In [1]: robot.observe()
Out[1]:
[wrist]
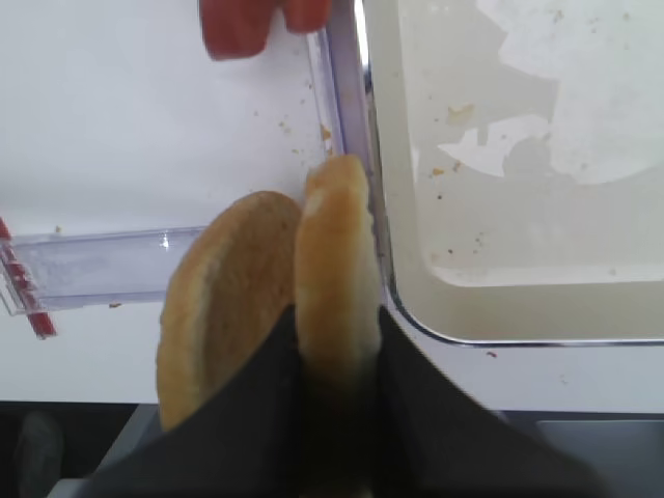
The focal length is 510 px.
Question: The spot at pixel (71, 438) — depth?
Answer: Around 1.58 m.

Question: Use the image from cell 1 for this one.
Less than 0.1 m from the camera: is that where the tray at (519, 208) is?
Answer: No

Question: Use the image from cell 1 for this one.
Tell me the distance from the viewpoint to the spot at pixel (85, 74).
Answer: I'd estimate 0.19 m.

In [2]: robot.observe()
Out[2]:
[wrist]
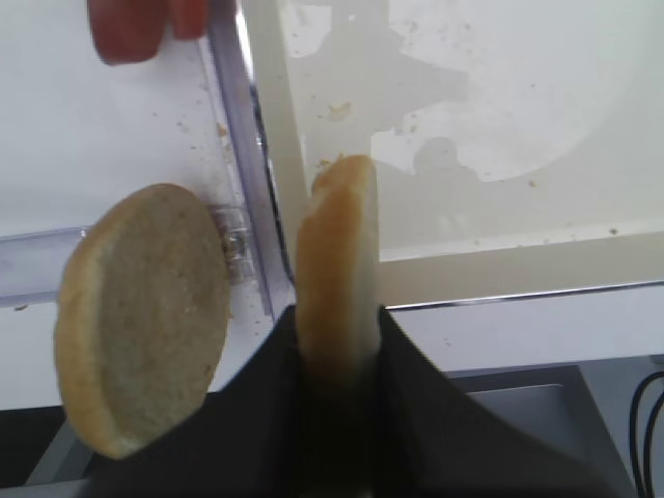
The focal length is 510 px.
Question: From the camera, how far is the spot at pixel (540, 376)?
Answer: Close to 0.48 m.

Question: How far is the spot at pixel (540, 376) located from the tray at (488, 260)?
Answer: It comes to 0.31 m.

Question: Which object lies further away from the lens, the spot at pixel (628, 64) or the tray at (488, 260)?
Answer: It would be the tray at (488, 260).

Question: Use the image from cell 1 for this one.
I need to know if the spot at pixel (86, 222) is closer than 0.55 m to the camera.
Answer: Yes

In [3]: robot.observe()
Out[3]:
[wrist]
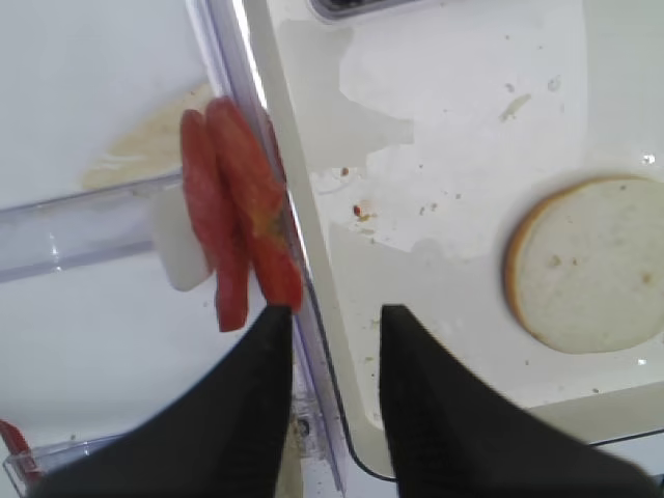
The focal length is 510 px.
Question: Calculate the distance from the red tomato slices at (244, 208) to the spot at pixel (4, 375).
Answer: Around 0.18 m.

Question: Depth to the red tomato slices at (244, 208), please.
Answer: About 0.20 m.

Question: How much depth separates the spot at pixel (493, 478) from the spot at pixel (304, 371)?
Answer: The spot at pixel (304, 371) sits 0.22 m further back.

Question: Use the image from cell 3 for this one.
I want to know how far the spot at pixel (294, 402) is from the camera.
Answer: The spot at pixel (294, 402) sits about 0.28 m away.

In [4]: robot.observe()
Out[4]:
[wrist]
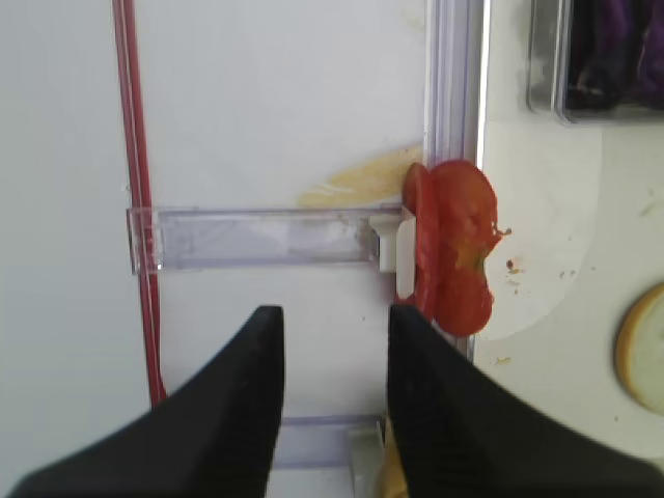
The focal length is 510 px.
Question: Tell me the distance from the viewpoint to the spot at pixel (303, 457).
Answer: 0.33 m from the camera.

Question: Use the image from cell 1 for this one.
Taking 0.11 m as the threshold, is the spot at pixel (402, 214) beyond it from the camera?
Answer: Yes

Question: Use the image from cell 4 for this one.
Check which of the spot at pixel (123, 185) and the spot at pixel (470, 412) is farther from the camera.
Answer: The spot at pixel (123, 185) is further.

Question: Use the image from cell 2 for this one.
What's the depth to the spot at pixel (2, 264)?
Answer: I'd say 0.24 m.

